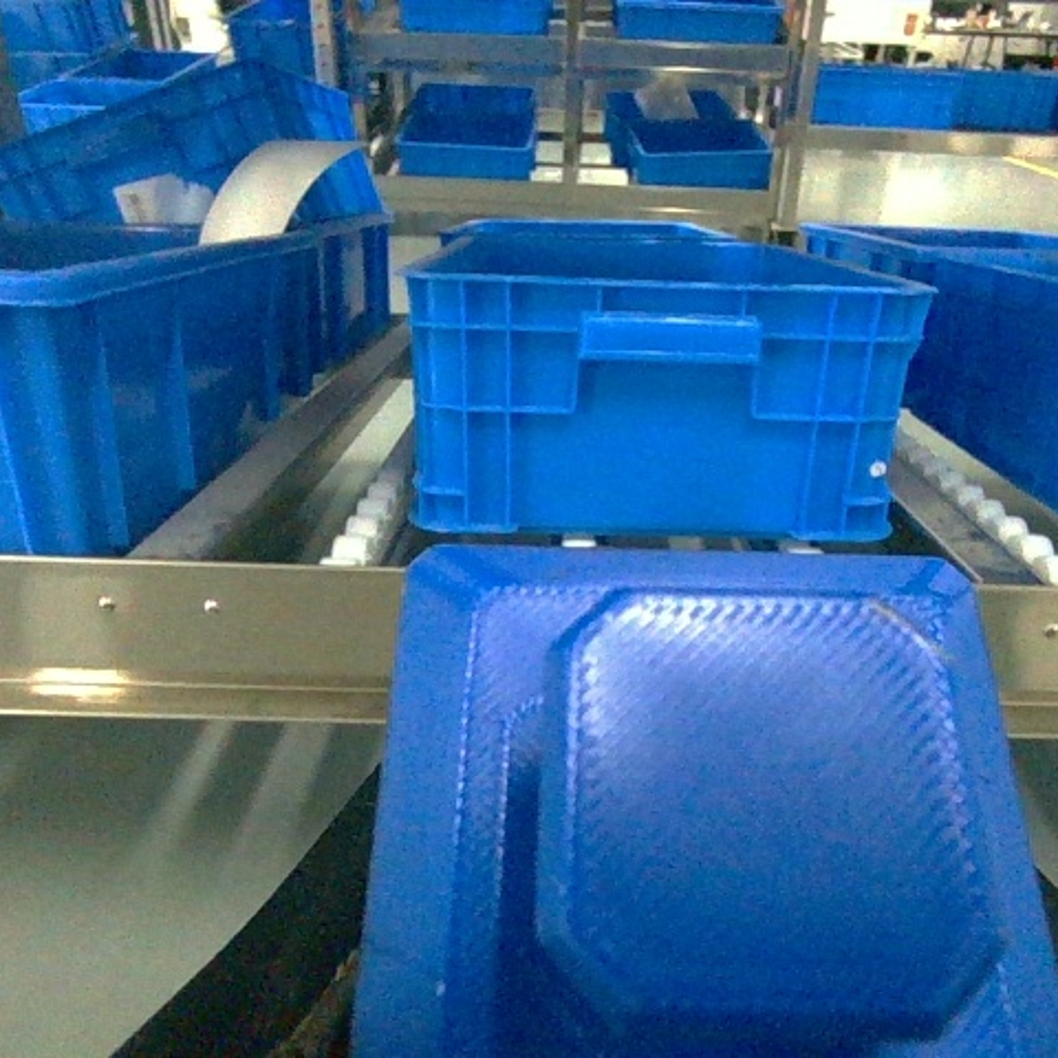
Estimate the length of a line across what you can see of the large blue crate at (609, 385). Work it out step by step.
True size ≈ 29.2 cm
Edge pixels: (415, 381), (900, 391)
Size in pixels = √((900 - 415)² + (391 - 381)²) = 485 px
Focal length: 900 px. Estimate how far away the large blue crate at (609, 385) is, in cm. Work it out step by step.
Depth = focal length × true size / size in pixels = 900 × 29.2 / 485 = 54.2 cm
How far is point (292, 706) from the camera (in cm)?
51.6
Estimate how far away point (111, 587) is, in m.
0.479
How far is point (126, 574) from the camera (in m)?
0.477
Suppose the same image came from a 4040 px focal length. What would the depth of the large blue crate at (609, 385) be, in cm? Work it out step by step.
Depth = focal length × true size / size in pixels = 4040 × 29.2 / 485 = 243.2 cm
